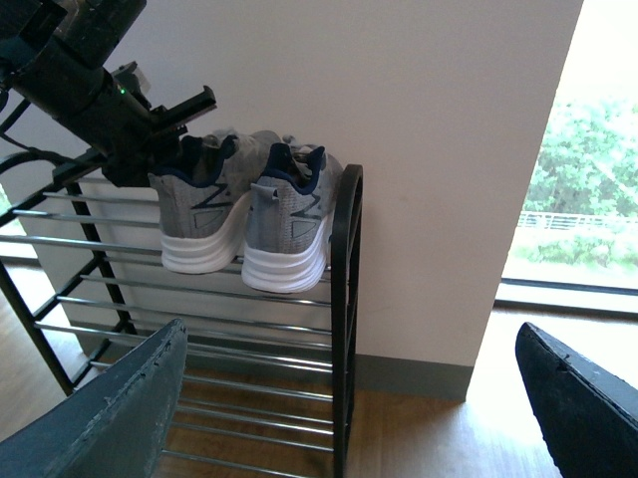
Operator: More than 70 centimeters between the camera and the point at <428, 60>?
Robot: no
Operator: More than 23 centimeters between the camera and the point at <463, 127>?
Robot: yes
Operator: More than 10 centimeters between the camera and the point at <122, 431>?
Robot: no
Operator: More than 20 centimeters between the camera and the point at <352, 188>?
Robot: yes
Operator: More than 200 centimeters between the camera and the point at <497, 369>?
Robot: no
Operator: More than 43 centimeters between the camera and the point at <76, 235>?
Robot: yes
